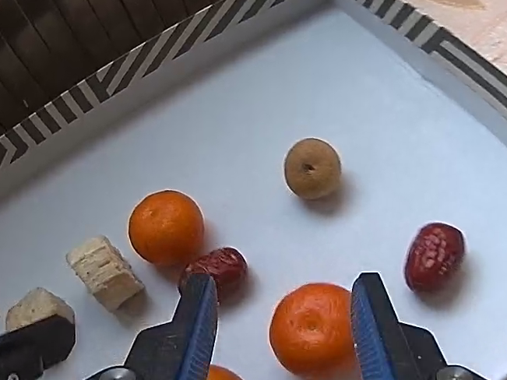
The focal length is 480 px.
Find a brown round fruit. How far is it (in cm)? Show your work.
Position in the image: (312, 163)
Edge pixels: (312, 138), (312, 199)
Apparent size = 199 - 138 = 61 px
Actual size ≈ 2.5 cm
Depth = focal length × actual size / apparent size = 480 × 2.5 / 61 = 19.7 cm
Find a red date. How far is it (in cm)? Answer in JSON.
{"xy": [438, 248], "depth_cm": 16.2}
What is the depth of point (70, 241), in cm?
22.4
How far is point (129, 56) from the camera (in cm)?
24.1
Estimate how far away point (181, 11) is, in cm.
36.7
